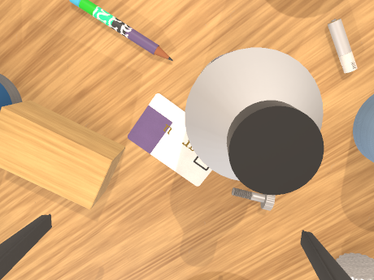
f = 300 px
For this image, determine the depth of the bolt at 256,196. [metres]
0.280 m

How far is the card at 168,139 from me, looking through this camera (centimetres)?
28.5 cm

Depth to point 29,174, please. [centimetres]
26.0 cm

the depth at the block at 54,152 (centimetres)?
25.3 cm

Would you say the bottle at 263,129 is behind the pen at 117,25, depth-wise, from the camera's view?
nope

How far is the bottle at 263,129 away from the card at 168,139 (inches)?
7.7 in

